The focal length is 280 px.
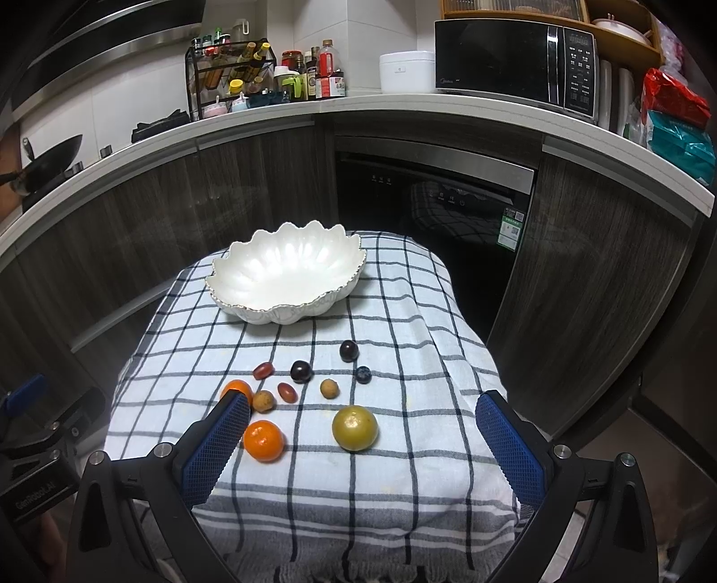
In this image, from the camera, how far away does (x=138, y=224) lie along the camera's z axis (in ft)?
1.641

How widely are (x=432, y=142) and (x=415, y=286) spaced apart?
1.079 feet

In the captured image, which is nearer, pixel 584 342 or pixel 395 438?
pixel 395 438

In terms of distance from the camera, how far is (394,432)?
0.281 metres

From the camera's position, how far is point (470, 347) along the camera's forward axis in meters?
0.366

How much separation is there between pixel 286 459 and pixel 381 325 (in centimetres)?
23.5

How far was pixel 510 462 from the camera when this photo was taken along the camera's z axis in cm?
7.3

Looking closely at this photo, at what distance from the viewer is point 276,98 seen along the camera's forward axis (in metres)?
0.651

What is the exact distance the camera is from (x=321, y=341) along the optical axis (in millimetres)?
397

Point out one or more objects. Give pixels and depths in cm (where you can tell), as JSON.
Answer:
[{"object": "rice cooker", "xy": [405, 72], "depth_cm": 64.2}, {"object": "yellow-green fruit", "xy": [355, 428], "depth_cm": 25.1}, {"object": "dishwasher", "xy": [430, 202], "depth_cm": 60.2}, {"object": "white scalloped bowl", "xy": [286, 273], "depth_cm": 52.9}, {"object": "microwave", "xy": [516, 63]}, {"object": "blue-checked cloth", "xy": [403, 336], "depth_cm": 39.3}]

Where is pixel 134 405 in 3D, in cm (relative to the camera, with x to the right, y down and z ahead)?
(-33.8, 14.4, 28.8)

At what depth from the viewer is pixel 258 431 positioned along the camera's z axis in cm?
25.2

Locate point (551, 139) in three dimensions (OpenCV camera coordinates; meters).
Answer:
(0.317, -0.284, 0.316)

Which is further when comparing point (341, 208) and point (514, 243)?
point (341, 208)

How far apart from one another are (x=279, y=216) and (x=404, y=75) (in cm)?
62.9

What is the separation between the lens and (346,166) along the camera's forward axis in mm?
751

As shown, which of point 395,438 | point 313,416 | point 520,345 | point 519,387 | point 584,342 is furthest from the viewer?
point 519,387

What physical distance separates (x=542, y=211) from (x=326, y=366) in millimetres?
457
